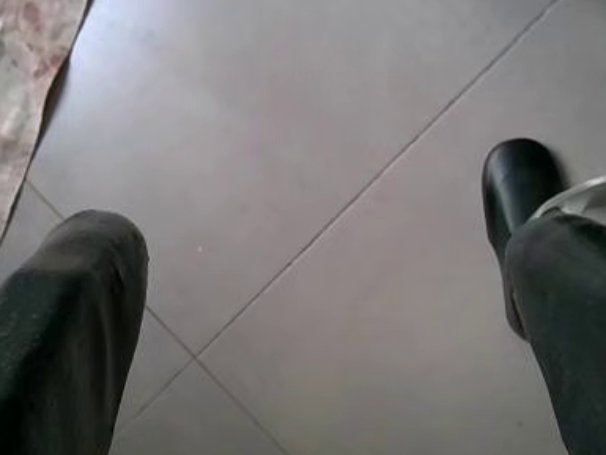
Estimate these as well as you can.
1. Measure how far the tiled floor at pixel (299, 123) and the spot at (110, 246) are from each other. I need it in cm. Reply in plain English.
The distance from the tiled floor at pixel (299, 123) to the spot at (110, 246) is 57.6 cm.
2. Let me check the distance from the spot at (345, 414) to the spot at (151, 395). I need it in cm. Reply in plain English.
Straight-line distance, the spot at (345, 414) to the spot at (151, 395): 22.7 cm.
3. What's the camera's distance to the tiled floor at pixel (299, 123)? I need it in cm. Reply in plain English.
As far as I can tell, the tiled floor at pixel (299, 123) is 65.1 cm from the camera.
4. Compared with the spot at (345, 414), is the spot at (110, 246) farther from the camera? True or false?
False.
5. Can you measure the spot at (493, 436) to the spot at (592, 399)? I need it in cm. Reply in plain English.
A string stretched from the spot at (493, 436) to the spot at (592, 399) would measure 63.9 cm.
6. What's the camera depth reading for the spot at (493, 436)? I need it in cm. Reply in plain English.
The camera is separated from the spot at (493, 436) by 66.2 cm.
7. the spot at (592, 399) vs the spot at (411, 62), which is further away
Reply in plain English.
Seen from the camera, of the spot at (592, 399) and the spot at (411, 62) the further one is the spot at (411, 62).
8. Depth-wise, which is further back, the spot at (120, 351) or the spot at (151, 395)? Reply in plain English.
Of the spot at (120, 351) and the spot at (151, 395), the one farther from the camera is the spot at (151, 395).
